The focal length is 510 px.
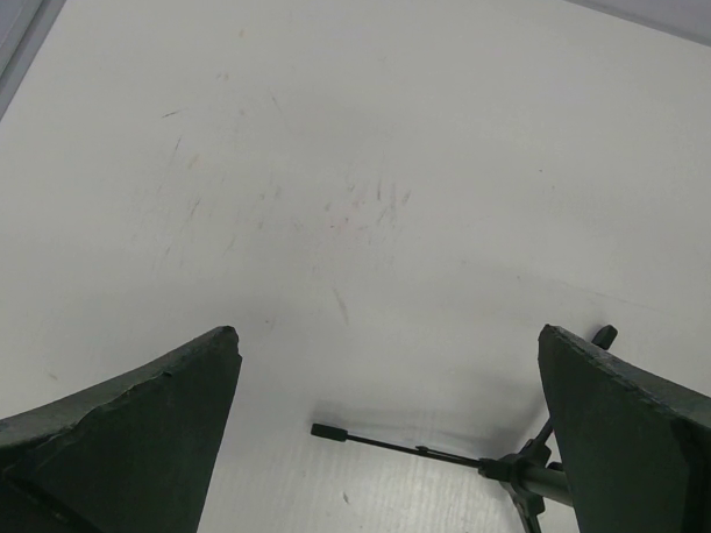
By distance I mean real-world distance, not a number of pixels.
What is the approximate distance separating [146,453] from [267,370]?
0.234 meters

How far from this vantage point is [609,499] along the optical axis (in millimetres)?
97

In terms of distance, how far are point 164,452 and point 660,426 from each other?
0.300 ft

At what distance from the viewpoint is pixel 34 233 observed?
0.345 m

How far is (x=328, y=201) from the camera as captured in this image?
1.184ft

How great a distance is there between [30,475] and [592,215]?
0.380 metres

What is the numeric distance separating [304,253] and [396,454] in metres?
0.145

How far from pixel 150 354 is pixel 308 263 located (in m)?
0.114

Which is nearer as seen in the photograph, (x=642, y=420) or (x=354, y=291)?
(x=642, y=420)

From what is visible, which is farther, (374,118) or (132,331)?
(374,118)

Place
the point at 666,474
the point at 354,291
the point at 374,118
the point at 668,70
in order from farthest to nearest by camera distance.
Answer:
the point at 668,70
the point at 374,118
the point at 354,291
the point at 666,474

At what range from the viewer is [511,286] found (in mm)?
349

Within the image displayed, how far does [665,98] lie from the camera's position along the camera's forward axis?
0.404 m

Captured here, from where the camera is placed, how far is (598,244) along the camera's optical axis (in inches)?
14.25

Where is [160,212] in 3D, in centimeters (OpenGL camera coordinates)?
(-13.1, 3.6, -35.3)

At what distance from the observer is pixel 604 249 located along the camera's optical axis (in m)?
0.361

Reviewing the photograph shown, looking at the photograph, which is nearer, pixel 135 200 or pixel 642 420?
pixel 642 420

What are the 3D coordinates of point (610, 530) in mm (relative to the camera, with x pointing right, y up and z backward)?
(52, -53, -97)

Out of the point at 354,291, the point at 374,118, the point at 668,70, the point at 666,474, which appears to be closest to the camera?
the point at 666,474

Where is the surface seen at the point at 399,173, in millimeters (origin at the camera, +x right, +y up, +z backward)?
(33, 68, -370)

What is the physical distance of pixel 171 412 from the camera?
0.345 ft

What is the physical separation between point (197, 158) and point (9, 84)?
0.479ft

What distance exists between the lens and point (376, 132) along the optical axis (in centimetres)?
38.0
